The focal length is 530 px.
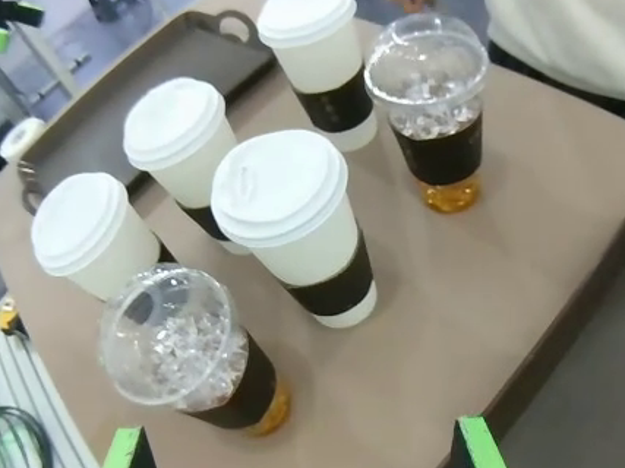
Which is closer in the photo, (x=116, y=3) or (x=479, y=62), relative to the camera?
(x=479, y=62)

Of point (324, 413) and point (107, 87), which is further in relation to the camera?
point (107, 87)

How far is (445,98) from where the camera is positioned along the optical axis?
35.0 cm

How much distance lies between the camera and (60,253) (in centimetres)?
34.9

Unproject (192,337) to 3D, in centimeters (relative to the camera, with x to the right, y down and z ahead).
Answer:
(-6.9, 5.8, 29.4)

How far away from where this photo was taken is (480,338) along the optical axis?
1.292ft

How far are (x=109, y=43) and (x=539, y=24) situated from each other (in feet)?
10.200

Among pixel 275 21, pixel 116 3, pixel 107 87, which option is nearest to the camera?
pixel 275 21

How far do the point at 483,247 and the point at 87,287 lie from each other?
0.325 meters

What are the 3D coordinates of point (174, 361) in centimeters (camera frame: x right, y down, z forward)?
(-7.9, 7.1, 28.8)

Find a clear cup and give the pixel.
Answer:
(189,361)

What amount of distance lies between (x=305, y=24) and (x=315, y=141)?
15.0cm

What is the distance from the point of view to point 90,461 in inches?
23.89

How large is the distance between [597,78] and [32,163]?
2.635 feet

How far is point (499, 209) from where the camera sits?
45.5cm

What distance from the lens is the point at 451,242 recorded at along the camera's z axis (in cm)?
45.3

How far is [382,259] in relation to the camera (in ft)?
1.529

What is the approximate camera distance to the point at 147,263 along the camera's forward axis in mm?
399
